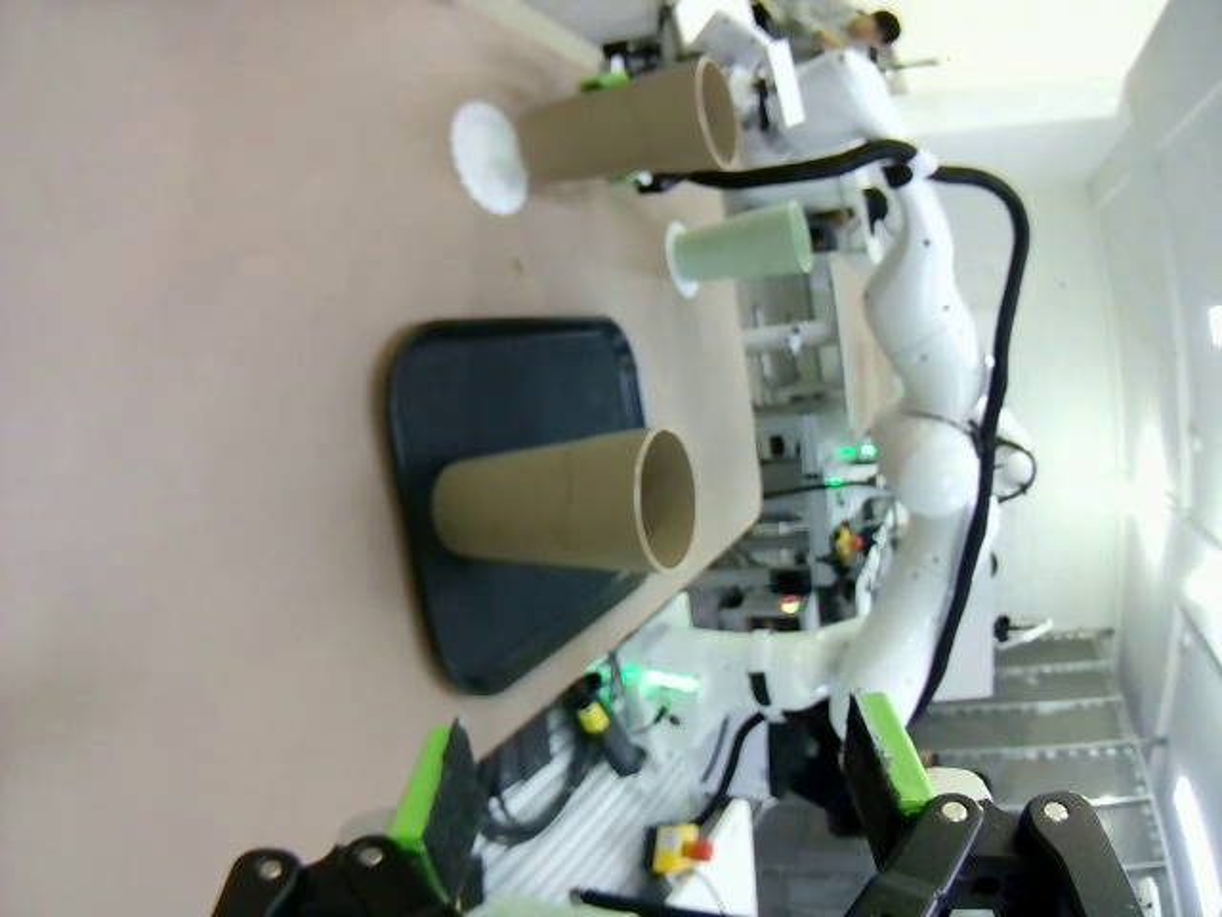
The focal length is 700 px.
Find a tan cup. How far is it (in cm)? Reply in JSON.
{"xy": [604, 501], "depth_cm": 37.1}
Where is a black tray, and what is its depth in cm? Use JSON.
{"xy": [478, 386], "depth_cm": 50.0}
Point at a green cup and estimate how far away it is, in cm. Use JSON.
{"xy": [757, 243], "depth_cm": 77.1}
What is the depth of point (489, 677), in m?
0.481
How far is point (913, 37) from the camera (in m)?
3.101
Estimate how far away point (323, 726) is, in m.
0.357
